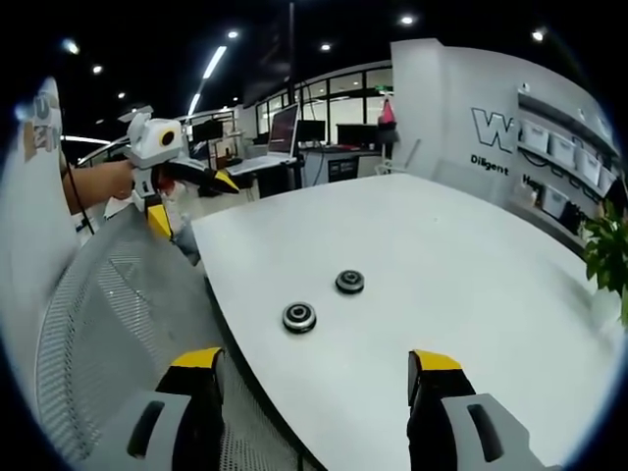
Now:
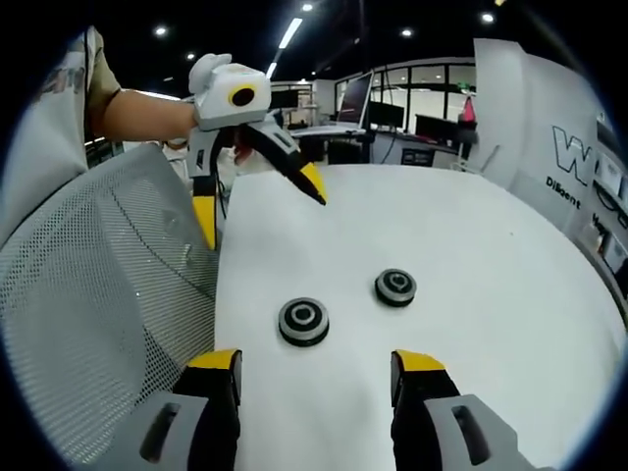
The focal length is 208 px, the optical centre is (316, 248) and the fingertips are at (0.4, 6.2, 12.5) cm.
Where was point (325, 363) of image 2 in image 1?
[319, 344]
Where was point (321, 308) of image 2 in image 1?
[308, 306]
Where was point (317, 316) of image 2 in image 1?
[307, 312]
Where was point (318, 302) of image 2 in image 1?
[305, 303]
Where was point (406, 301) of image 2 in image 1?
[359, 288]
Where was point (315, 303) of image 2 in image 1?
[304, 304]
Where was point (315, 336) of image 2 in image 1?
[309, 324]
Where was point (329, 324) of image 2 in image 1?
[316, 315]
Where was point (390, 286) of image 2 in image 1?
[346, 281]
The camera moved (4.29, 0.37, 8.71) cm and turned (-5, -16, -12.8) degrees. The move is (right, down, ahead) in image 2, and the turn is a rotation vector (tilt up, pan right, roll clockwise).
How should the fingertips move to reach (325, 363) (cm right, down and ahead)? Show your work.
In image 1: (319, 344)
Lens distortion: too large to triangulate
Estimated depth ≈ 14.8 cm
Right of the camera ≈ 0.7 cm
Down from the camera ≈ 9.2 cm
From the fingertips = (right, down, depth) − fingertips = (0.7, 9.2, 14.8) − (0.4, 6.2, 12.5) = (0.3, 3.0, 2.3) cm
Between the fingers? no
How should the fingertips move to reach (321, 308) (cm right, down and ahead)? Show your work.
In image 1: (308, 306)
Lens distortion: small
Corrected for the turn = (308, 306) rotated by (5, 16, 12.8) degrees = (355, 291)
Disparity in x = 355 − 321 = 34 px
Pixels from centre = 355 − 316 = 39 px
Depth = (focal length × move right − pixels from centre × move ahead) ÷ disparity = (208 × 4.29 − 39 × 8.71) ÷ 34 = (892.32 − 339.69) ÷ 34 = 552.63 ÷ 34 = 16.3 cm
Right of the camera = (x − centre x) × depth ÷ focal length = (321 − 316) × 16.3 ÷ 208 = 0.4 cm
Down from the camera = (y − centre y) × depth ÷ focal length = (308 − 248) × 16.3 ÷ 208 = 4.7 cm
From the fingertips = (right, down, depth) − fingertips = (0.4, 4.7, 16.3) − (0.4, 6.2, 12.5) = (0.0, -1.5, 3.8) cm
Between the fingers? no
